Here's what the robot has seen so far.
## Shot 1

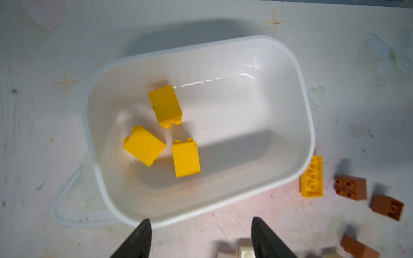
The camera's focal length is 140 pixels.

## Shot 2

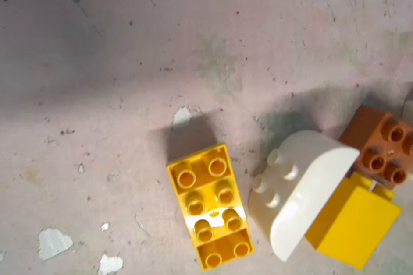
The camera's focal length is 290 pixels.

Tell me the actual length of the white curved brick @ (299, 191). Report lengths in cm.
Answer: Approx. 5.6 cm.
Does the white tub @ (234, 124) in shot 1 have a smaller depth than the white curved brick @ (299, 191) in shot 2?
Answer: Nope.
